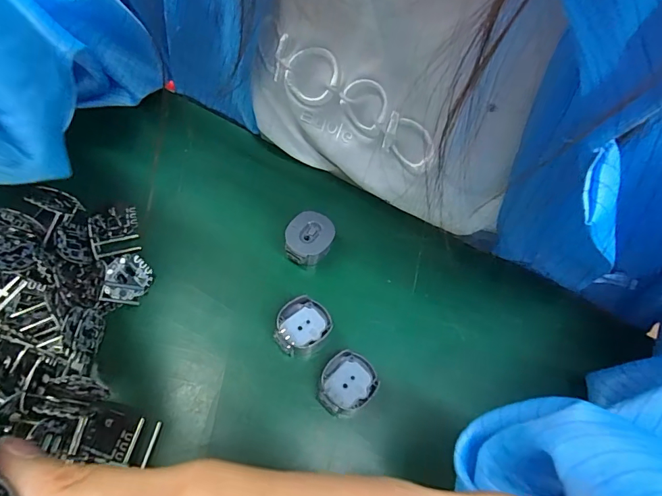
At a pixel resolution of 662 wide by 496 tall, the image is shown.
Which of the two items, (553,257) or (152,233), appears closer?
(553,257)

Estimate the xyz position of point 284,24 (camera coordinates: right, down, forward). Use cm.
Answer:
(-2.2, -10.5, 19.3)

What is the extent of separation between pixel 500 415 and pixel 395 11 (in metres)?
0.142

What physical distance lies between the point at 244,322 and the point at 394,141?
119 mm

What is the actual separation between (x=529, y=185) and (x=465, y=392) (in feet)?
0.335

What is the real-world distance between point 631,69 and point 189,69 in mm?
231

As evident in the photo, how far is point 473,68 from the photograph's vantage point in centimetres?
13.7

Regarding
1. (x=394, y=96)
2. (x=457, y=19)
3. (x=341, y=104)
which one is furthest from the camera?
(x=341, y=104)

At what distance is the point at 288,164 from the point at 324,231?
6.4 centimetres

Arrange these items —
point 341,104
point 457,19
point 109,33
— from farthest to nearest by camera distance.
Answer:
point 109,33, point 341,104, point 457,19

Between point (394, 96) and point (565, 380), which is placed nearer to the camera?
point (394, 96)

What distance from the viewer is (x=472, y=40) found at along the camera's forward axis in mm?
133

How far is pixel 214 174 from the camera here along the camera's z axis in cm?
26.0

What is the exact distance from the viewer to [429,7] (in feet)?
0.458

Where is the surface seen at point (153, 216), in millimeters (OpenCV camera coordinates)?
(-102, -18, 235)

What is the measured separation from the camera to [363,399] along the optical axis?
7.84 inches

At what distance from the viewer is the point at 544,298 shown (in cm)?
24.2

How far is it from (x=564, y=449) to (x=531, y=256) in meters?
0.131

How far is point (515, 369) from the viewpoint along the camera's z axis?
8.58 inches

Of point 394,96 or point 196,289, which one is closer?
point 394,96

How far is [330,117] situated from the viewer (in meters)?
0.220

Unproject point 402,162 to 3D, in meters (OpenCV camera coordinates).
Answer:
(0.034, -0.042, 0.207)

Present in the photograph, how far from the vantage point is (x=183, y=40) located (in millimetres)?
230
